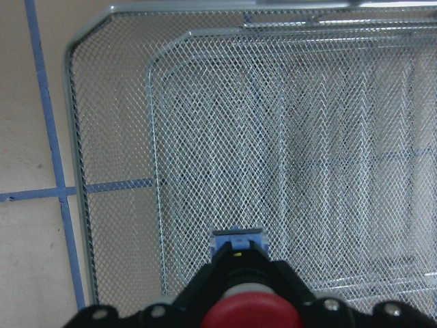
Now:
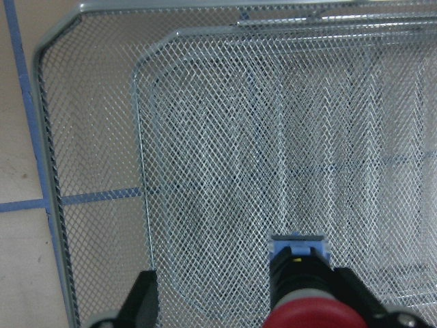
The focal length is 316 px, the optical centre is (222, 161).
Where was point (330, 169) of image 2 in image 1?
[326, 164]
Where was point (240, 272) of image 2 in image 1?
hidden
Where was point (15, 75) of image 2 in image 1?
[34, 71]
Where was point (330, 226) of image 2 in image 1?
[325, 218]
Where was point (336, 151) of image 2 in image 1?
[331, 149]
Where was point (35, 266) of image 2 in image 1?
[47, 252]
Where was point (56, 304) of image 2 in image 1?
[66, 289]
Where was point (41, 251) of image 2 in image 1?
[53, 237]
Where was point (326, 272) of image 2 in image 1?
on the gripper
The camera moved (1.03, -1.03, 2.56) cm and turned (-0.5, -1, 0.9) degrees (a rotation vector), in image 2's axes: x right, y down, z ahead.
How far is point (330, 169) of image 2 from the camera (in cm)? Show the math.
Same point in image 1: (326, 164)
Lens distortion: small
Corrected for the turn = (326, 164) rotated by (0.5, 1, -0.9) degrees = (332, 160)
Parallax in y = 160 - 169 = -9 px, too small to triangulate
Estimated depth ~ 35.8 cm
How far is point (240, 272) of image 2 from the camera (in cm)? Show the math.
Same point in image 1: hidden, so can't triangulate
Estimated depth ~ 36.0 cm
